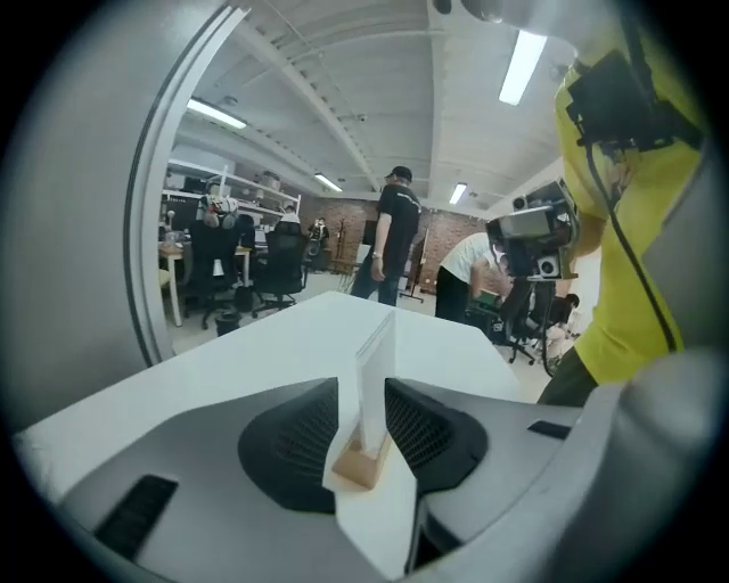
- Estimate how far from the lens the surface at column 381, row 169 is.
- 366 centimeters
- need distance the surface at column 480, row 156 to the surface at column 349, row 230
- 391 centimeters
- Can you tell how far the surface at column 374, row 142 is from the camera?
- 262 centimeters
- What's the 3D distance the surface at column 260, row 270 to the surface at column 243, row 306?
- 52 centimeters
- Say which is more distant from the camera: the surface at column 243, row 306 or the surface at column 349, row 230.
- The surface at column 349, row 230
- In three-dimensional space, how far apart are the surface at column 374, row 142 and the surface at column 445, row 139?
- 130 centimeters
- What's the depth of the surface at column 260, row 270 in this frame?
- 205 centimeters
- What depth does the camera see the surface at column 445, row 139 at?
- 209 centimeters
